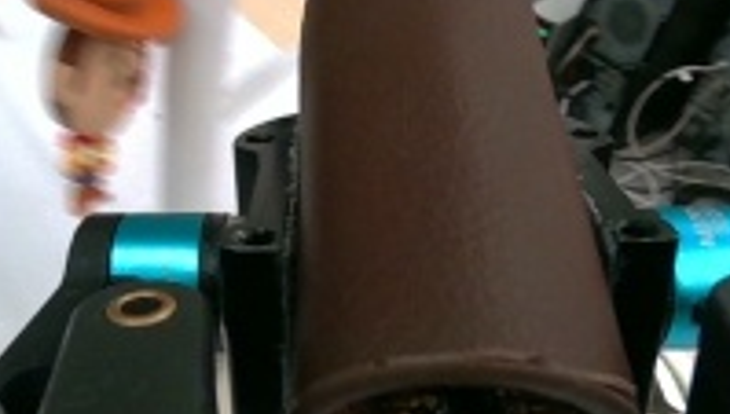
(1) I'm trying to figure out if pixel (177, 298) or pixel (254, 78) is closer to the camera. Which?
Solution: Pixel (177, 298).
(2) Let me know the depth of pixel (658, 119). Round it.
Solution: About 160 cm.
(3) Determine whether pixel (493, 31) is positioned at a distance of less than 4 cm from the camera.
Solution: no
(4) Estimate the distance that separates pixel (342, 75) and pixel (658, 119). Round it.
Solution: About 162 cm.
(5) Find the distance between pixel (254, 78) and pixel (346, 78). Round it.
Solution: Close to 34 cm.
